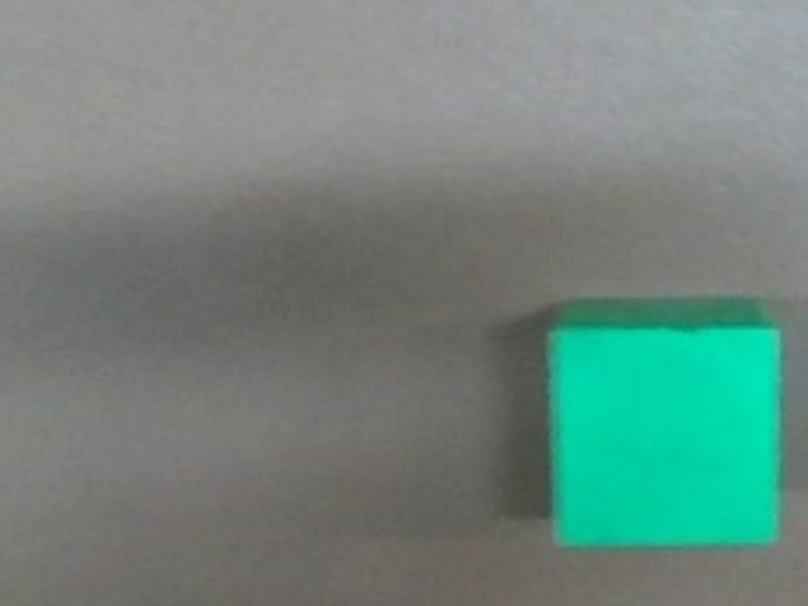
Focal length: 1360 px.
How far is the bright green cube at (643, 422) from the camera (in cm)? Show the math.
Physical span ≈ 3.6 cm
Endpoints: (554, 422), (778, 422)
Apparent span = 778 - 554 = 224 px
Distance = focal length × physical span / apparent span = 1360 × 3.6 / 224 = 21.9 cm
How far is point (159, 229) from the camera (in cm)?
23.9
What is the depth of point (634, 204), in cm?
23.6
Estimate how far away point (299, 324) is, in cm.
24.3
